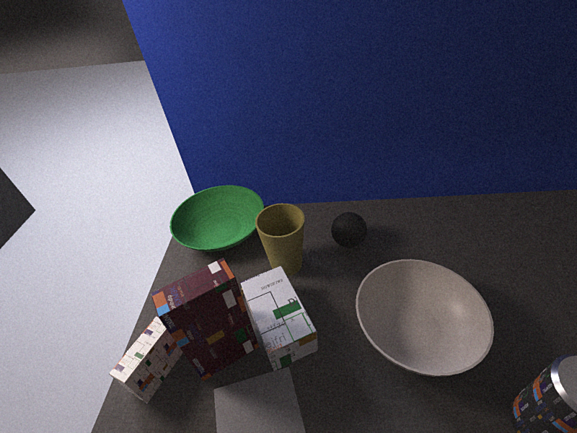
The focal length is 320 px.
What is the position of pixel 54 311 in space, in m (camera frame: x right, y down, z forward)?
(-1.084, 0.439, 1.492)

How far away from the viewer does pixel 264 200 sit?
2.821 feet

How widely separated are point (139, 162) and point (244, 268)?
215.5 centimetres

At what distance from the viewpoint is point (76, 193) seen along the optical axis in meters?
2.196

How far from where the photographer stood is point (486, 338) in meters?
0.420

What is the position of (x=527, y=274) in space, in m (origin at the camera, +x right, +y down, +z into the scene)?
(0.396, 0.096, 0.534)

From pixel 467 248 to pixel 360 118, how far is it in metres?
0.336

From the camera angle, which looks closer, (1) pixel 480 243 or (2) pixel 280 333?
(2) pixel 280 333

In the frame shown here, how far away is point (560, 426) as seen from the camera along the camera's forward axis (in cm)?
31.3

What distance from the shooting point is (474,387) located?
1.372 feet

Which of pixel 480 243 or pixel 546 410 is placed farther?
pixel 480 243

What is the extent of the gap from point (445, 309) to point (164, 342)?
1.360 ft

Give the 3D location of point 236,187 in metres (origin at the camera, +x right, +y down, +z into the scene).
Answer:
(-0.114, -0.065, 0.713)

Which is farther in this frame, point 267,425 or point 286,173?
point 286,173

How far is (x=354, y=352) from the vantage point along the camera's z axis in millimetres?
467

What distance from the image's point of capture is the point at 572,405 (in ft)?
0.961

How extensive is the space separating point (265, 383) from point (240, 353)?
2.14 inches

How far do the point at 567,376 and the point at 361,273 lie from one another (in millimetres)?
297

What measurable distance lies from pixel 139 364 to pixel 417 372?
346 mm

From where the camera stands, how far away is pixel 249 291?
19.38 inches

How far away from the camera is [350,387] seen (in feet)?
1.419

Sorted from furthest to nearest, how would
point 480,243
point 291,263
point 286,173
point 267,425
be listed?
point 286,173 > point 480,243 > point 291,263 > point 267,425

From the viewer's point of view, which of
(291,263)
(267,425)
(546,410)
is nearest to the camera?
(546,410)
